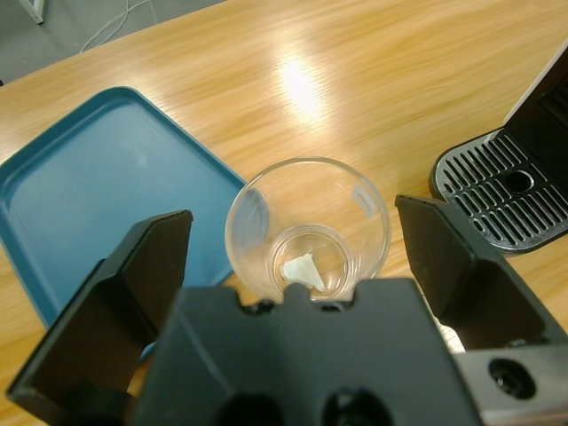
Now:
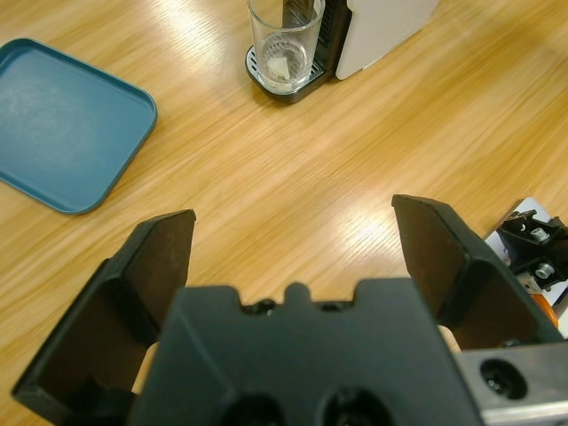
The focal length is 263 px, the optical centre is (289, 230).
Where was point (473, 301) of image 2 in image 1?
on the gripper
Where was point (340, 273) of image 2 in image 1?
out of view
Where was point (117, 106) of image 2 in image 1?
[214, 203]
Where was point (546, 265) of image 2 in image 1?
out of view
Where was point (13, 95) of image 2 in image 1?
[90, 157]
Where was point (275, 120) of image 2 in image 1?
hidden
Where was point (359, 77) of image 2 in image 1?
out of view
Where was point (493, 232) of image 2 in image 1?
out of view
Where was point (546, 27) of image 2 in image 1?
out of view
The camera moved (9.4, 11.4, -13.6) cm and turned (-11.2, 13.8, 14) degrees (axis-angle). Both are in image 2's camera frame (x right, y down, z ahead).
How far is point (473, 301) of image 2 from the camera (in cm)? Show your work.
Match in image 1: it moves with the camera, so can't triangulate
Estimated depth ≈ 7.8 cm
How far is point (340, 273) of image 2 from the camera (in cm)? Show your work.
Match in image 1: out of view, so can't triangulate
Estimated depth ≈ 30.6 cm
